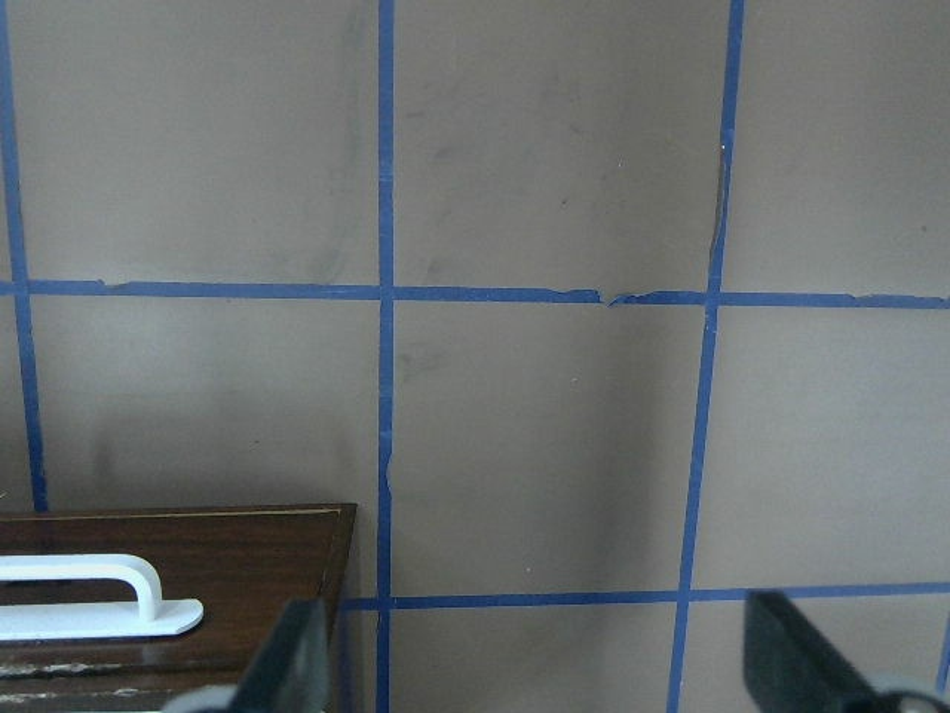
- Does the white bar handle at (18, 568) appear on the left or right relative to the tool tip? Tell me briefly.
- Left for the white bar handle at (18, 568).
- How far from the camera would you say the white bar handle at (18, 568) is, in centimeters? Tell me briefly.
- Close to 33.1 centimeters.
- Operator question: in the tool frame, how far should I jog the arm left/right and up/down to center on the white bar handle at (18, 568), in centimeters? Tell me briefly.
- Shift 23.6 centimeters left and 6.0 centimeters down.
